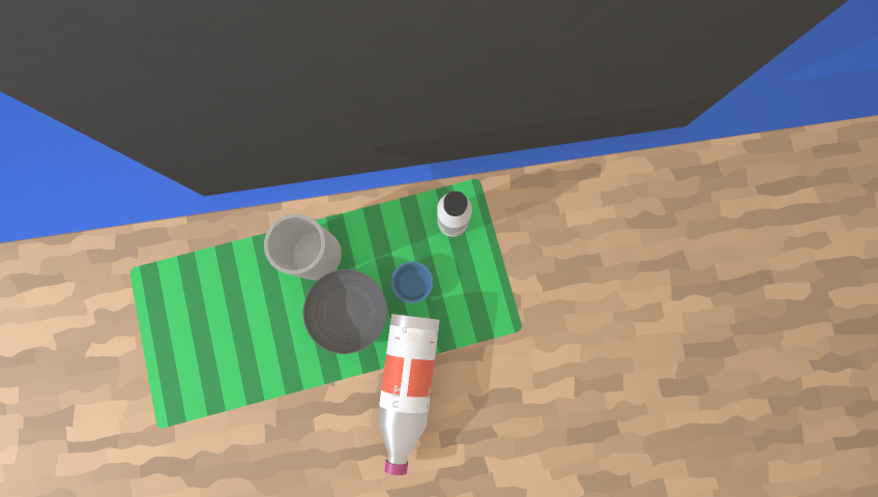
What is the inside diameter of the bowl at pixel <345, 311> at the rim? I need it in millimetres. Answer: 113
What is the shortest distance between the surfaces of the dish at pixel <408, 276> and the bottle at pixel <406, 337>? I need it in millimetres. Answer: 18
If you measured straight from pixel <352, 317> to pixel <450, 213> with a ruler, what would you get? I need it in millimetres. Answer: 221
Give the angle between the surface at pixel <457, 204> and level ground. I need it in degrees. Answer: 0
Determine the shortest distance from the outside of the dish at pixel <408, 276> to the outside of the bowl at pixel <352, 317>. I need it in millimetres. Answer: 14
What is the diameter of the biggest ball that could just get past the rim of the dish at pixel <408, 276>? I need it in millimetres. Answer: 54
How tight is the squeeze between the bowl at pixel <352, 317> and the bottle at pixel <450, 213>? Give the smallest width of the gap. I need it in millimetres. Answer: 119
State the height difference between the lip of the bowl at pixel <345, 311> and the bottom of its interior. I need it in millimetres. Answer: 35
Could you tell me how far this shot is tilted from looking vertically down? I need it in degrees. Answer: 8
